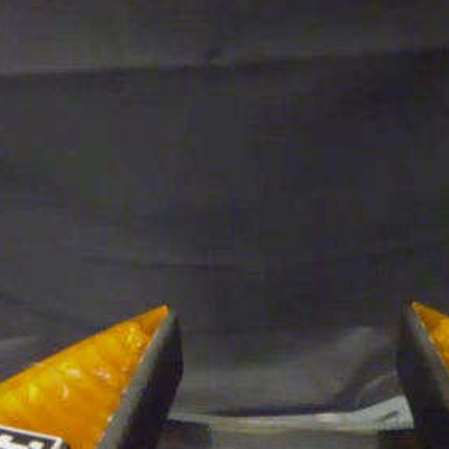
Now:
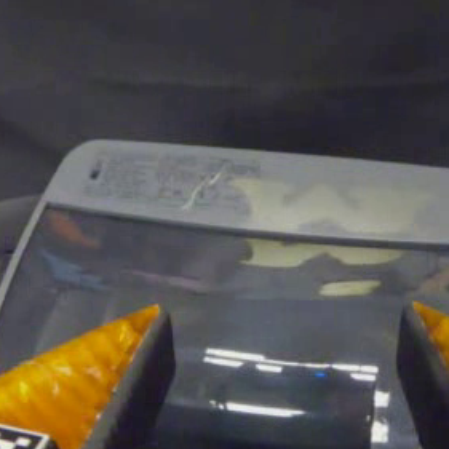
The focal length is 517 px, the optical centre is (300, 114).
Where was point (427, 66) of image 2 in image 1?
[426, 233]
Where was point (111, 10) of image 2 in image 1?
[72, 202]
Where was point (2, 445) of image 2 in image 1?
on the gripper
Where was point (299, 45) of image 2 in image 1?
[283, 229]
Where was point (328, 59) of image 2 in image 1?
[316, 238]
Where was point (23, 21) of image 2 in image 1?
out of view
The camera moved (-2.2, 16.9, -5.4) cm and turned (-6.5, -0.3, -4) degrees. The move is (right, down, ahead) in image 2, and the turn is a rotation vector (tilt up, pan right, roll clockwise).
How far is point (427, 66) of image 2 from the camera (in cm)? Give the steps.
Same point in image 1: (426, 233)
Lens distortion: too large to triangulate
Depth ≈ 62.6 cm
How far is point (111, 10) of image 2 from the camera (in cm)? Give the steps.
Same point in image 1: (72, 202)
Lens distortion: too large to triangulate
Depth ≈ 55.6 cm
